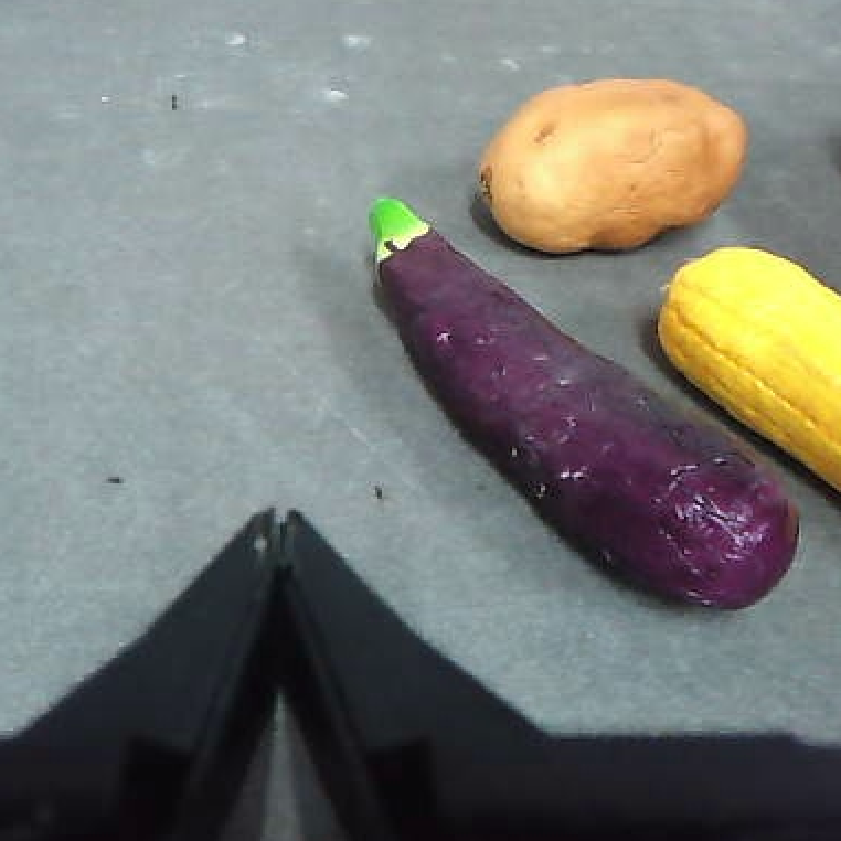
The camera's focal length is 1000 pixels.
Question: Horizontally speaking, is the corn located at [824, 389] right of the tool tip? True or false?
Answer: True

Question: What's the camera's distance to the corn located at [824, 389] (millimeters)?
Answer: Somewhere near 266mm.

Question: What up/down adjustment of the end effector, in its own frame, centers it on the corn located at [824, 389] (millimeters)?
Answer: Move 33mm down.

